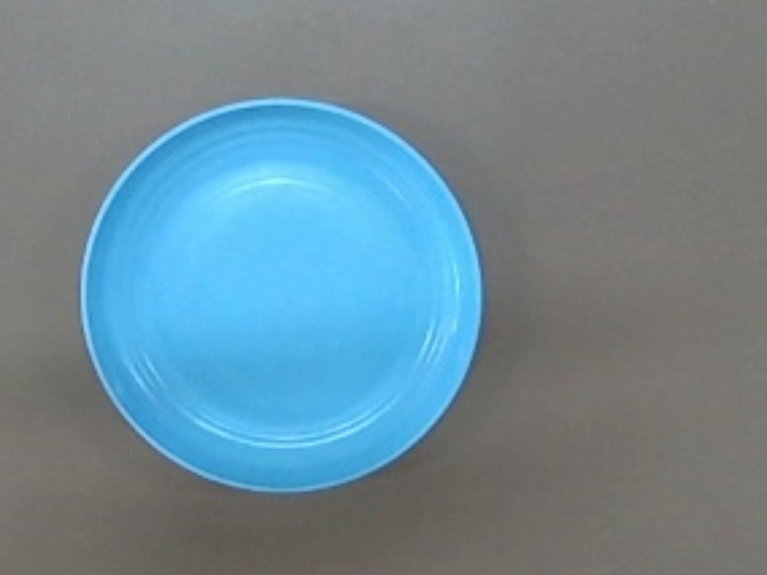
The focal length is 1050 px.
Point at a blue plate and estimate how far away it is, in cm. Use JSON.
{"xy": [282, 284], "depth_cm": 53.4}
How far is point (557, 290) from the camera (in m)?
0.54
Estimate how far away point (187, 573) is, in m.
0.58
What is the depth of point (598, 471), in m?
0.56
